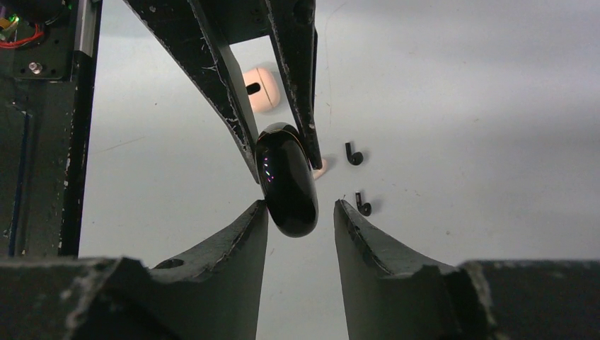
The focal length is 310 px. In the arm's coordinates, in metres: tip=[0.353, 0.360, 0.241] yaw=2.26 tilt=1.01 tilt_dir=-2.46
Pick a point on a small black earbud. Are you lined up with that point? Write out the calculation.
Small black earbud: pixel (355, 157)
Going straight down, the gripper lands at: (301, 206)
Offset right in the picture ≈ 0.066 m
Offset up in the picture ≈ 0.060 m
Picture right, in the arm's axes = (cos(yaw), sin(yaw)) = (cos(2.26), sin(2.26)) = (-0.636, 0.772)
Picture up, in the arm's axes = (-sin(yaw), cos(yaw)) = (-0.772, -0.636)
Move = offset right · picture right + offset up · picture up = 0.066 · (-0.636, 0.772) + 0.060 · (-0.772, -0.636) = (-0.088, 0.013) m
New position = tip + move = (0.353, 0.360) + (-0.088, 0.013) = (0.265, 0.373) m
Distance to move = √((-0.088)² + 0.013²) = 0.089 m
Lined up (within 0.02 m)? 0.089 ≥ 0.02, so no
